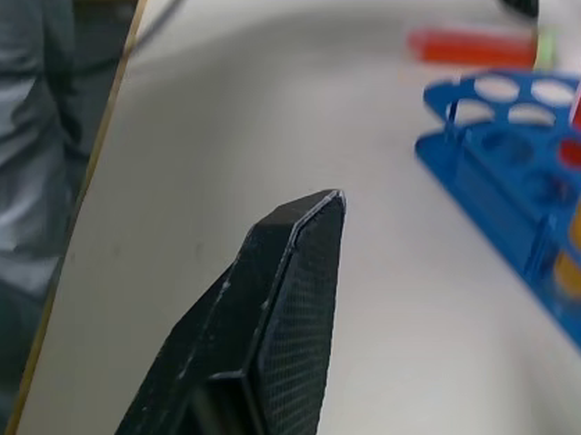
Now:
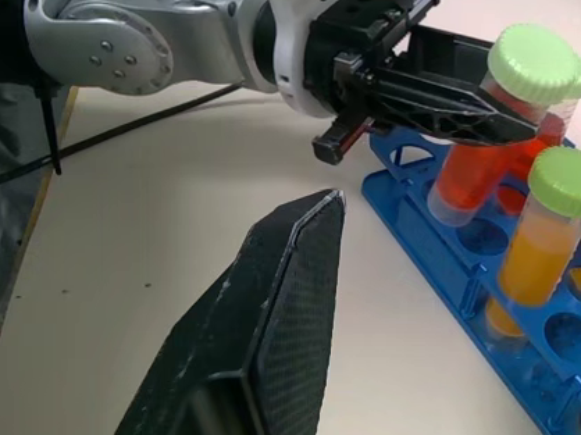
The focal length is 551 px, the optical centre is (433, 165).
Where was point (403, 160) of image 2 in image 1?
[458, 117]
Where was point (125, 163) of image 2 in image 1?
[173, 126]
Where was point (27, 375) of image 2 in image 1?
[80, 332]
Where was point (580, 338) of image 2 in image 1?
out of view
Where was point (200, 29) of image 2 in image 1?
moved
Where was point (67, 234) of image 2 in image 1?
[117, 195]
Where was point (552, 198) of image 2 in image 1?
out of view
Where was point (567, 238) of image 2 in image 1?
out of view
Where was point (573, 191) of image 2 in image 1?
out of view
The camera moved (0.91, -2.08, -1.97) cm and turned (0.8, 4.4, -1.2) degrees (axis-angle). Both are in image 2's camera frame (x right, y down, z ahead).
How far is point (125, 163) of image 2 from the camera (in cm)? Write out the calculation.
Match in image 1: (173, 126)
Lens distortion: small
Without the rotation = (173, 126) rotated by (-0.8, -4.4, 1.2) degrees = (120, 126)
Shift in y = 126 − 163 = -37 px
Pixels from centre = 126 − 165 = -39 px
Depth = (focal length × move down − pixels from centre × move ahead) / shift = (551 × (-2.08) − (-39) × (-1.97)) / (-37) = (-1146.08 − 76.83) / (-37) = -1222.91 / (-37) = 33.1 cm
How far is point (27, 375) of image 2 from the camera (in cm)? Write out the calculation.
Match in image 1: (80, 332)
Lens distortion: too large to triangulate
Estimated depth ≈ 23.3 cm
